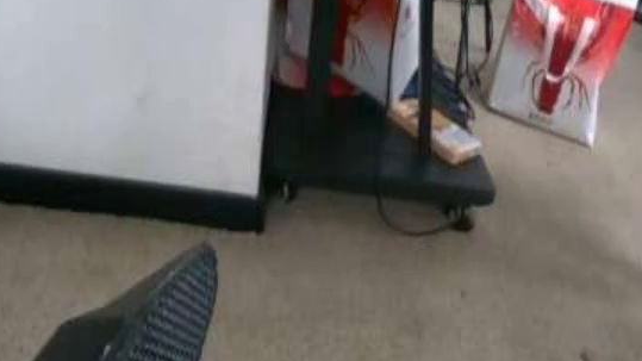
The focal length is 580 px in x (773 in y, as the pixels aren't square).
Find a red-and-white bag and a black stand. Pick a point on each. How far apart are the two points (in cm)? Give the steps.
Red-and-white bag: pixel (568, 24), depth ≈ 137.9 cm
Black stand: pixel (326, 143), depth ≈ 100.5 cm
Difference in the image plane ≈ 58.0 cm
Depth difference = 137.9 - 100.5 = 37.4 cm
Straight-line distance = √(difference in the image plane² + depth difference²) = √(58.0² + 37.4²) = 69.0 cm
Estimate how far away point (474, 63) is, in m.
1.71
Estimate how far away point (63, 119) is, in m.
0.79
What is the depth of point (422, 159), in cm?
104.3
